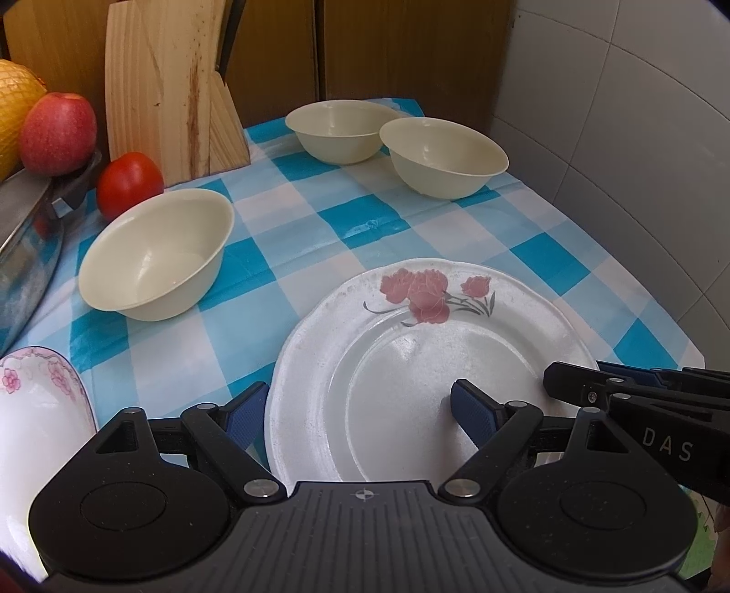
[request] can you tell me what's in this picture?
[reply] a black robot gripper is in front of a white floral plate on a checked tablecloth, with cream bowls, some fruit or veg and a wooden block around it.
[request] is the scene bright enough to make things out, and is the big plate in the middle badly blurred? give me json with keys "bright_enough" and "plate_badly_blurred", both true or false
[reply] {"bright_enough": true, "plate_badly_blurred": false}
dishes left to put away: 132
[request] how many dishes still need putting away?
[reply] 132 dishes
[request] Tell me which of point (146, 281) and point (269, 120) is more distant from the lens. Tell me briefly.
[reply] Farther: point (269, 120)
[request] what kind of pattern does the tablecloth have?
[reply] it has a blue and white checked pattern.
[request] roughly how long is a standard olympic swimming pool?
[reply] 50 metres
